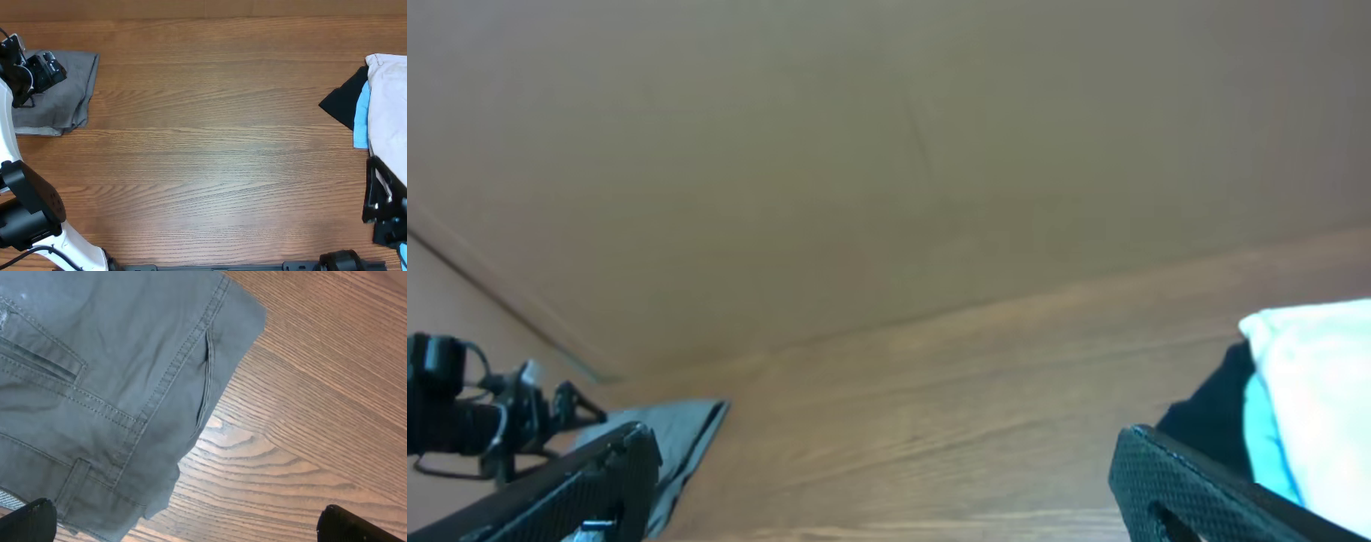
Operator: Measure how far the grey shorts at pixel <43, 363> is from the gripper's fingertips.
Robot: Around 17.3 cm.
